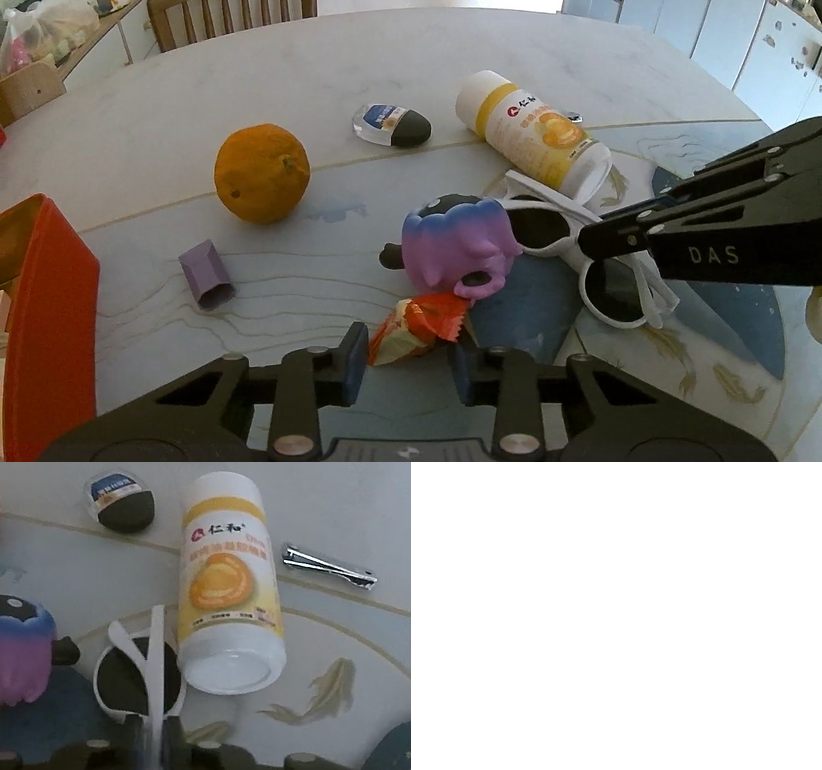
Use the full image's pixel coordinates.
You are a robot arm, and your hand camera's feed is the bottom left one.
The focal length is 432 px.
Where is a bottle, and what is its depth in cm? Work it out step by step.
Position in the image: (230, 588)
Edge pixels: (180, 584), (276, 582)
Size in the image = sqrt((276 - 180)**2 + (584 - 582)**2) = 96 px
Actual size ~ 4.1 cm
Distance from the camera = focal length * actual size / size in the image = 432 * 4.1 / 96 = 18.4 cm
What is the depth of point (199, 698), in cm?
19.1
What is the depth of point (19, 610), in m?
0.17
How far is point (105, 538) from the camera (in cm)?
25.2
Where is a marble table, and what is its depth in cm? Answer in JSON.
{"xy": [395, 472], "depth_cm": 27.8}
